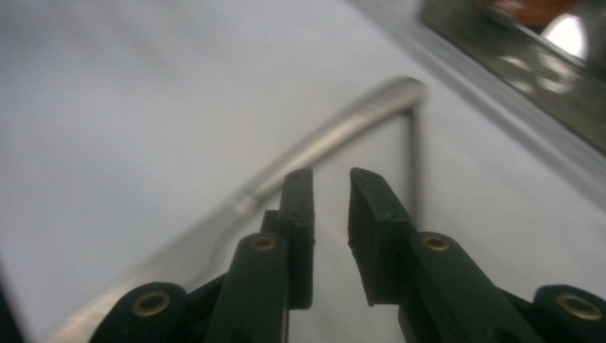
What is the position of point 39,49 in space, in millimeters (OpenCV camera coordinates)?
(-161, -75, 188)

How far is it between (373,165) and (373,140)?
0.013 m

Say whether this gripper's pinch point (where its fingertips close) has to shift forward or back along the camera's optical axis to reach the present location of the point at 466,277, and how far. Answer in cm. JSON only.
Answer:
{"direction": "back", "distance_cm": 5.4}

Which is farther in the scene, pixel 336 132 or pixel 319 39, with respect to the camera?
pixel 319 39

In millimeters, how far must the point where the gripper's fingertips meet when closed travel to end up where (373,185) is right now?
25

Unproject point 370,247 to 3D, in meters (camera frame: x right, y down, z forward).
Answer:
(0.017, 0.019, 0.078)

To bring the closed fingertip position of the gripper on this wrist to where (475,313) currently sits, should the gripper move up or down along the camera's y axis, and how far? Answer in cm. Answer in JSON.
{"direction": "down", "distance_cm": 1.6}

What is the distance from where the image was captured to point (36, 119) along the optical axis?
171 mm

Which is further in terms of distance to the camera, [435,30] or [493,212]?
[435,30]

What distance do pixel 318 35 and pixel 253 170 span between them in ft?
0.303

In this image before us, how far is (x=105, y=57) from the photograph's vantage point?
0.605 feet

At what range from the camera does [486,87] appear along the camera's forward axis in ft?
0.550

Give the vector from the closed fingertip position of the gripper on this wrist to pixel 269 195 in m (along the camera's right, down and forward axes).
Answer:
(-0.025, 0.005, 0.039)

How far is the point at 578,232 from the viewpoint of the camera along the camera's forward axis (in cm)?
14.0

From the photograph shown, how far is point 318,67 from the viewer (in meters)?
0.177

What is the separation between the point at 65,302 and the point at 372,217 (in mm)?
145

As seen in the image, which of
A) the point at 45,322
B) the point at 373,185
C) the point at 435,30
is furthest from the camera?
the point at 435,30

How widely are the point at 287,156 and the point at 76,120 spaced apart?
12.0cm

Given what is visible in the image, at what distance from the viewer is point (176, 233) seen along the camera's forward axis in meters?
0.147

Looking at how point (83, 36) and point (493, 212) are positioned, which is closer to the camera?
point (493, 212)

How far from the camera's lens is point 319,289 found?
137 mm

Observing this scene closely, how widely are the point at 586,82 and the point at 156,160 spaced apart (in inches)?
8.03

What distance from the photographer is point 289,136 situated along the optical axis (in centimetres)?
16.2

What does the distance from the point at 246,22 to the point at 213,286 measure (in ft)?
0.563

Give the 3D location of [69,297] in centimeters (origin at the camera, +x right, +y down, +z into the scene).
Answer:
(-10.5, 5.7, 13.8)

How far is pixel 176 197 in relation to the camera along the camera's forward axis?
0.153 m

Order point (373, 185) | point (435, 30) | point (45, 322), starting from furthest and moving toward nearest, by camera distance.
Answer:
point (435, 30), point (45, 322), point (373, 185)
